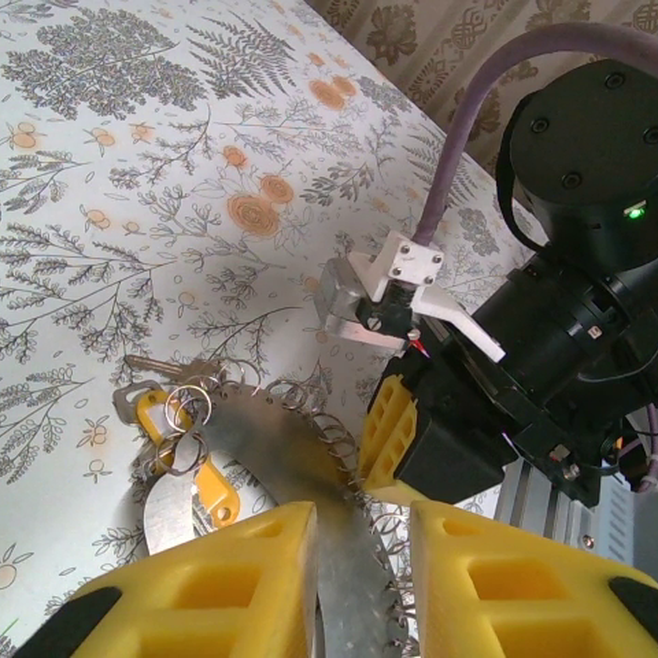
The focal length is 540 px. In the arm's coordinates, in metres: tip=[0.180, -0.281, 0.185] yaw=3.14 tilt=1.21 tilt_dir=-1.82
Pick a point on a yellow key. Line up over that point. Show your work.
Yellow key: at (220, 499)
Where the gripper would land: (131, 657)
Offset right in the picture ≈ 0.024 m
Offset up in the picture ≈ 0.067 m
Picture right, in the arm's axes = (cos(yaw), sin(yaw)) = (cos(3.14), sin(3.14)) = (-1.000, 0.002)
Picture up, in the arm's axes = (-sin(yaw), cos(yaw)) = (-0.002, -1.000)
Move = offset right × picture right + offset up × picture up = 0.024 × (-1.000, 0.002) + 0.067 × (-0.002, -1.000) = (-0.024, -0.067) m
Target = tip + move = (0.180, -0.281) + (-0.024, -0.067) = (0.156, -0.348) m
Length of the move = √((-0.024)² + (-0.067)²) = 0.071 m
Lined up before moving (within 0.02 m)? 0.071 ≥ 0.02, so no
